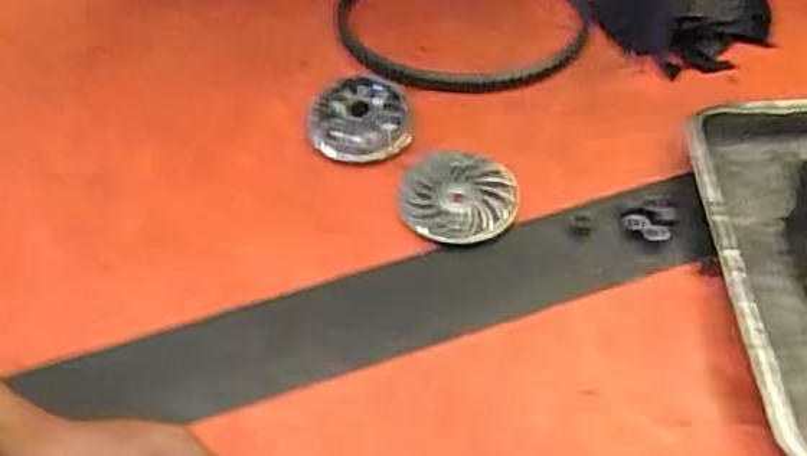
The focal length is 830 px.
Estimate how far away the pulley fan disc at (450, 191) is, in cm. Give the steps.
Opposite edges: (397, 197), (519, 197)
True size ≈ 12.0 cm
Size in the image = 519 - 397 = 122 px
Distance = focal length * true size / size in the image = 830 * 12.0 / 122 = 81.6 cm
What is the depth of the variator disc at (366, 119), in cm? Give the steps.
Opposite edges: (305, 122), (413, 122)
True size ≈ 11.7 cm
Size in the image = 413 - 305 = 108 px
Distance = focal length * true size / size in the image = 830 * 11.7 / 108 = 89.9 cm
